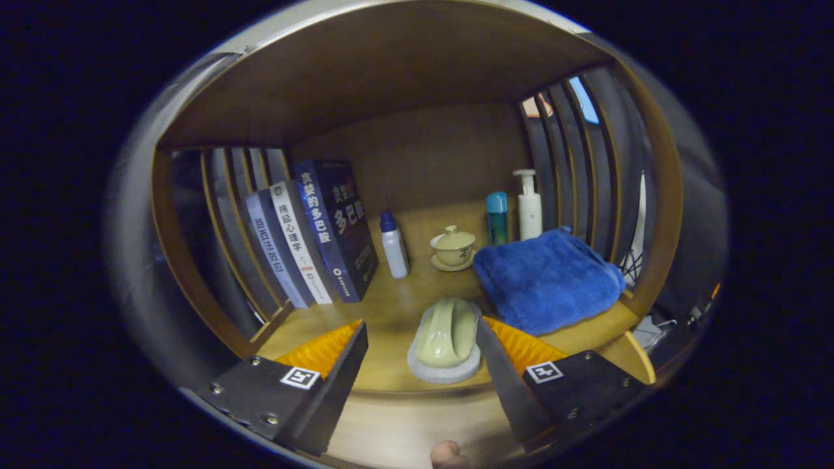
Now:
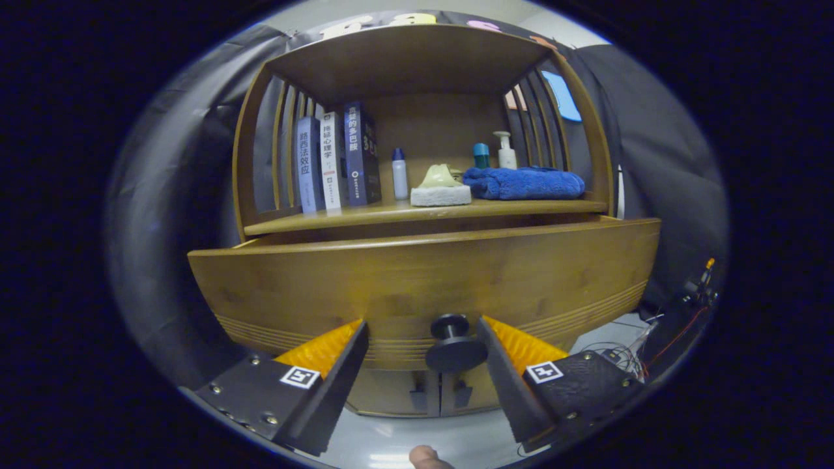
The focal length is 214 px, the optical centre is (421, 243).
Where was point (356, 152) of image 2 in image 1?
[329, 245]
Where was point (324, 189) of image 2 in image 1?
[307, 285]
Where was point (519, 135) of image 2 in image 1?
[544, 166]
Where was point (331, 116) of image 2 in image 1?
[282, 189]
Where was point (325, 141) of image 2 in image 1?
[288, 228]
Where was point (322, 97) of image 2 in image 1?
[274, 141]
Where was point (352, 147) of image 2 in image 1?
[322, 238]
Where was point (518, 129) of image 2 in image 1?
[542, 156]
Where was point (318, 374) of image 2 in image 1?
on the gripper
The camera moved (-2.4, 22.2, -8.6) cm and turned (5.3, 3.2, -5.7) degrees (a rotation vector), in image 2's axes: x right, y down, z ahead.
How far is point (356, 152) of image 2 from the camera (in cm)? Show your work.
In image 1: (329, 245)
Lens distortion: too large to triangulate
Depth ≈ 37.6 cm
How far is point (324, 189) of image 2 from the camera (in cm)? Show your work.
In image 1: (307, 285)
Lens distortion: too large to triangulate
Depth ≈ 39.6 cm
